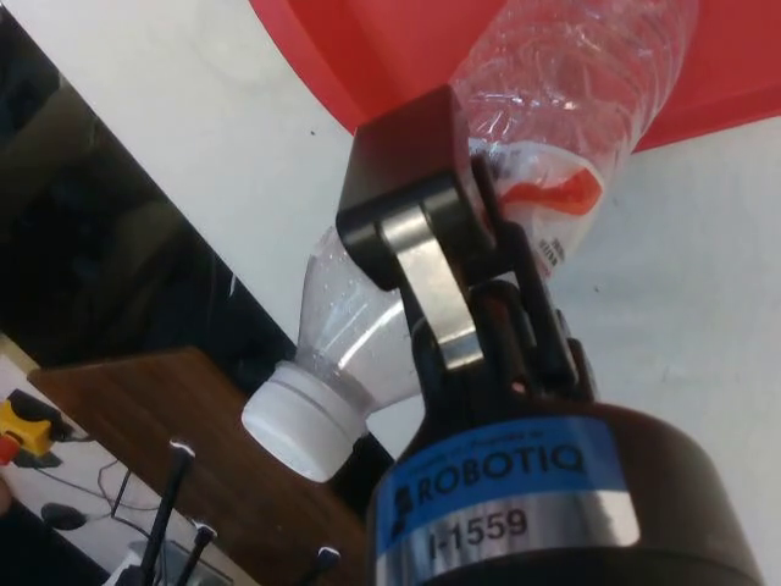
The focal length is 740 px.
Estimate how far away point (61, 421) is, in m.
1.176
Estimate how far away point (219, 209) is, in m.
0.563
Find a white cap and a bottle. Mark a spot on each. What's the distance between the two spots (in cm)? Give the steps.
White cap: pixel (297, 415), depth ~ 26.9 cm
Bottle: pixel (350, 369), depth ~ 26.5 cm
Offset across the image ~ 2.6 cm
Depth offset = 26.9 - 26.5 = 0.4 cm
Total distance = sqrt(offset across the image**2 + depth offset**2) = sqrt(2.6**2 + 0.4**2) = 2.6 cm
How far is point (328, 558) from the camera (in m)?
1.086
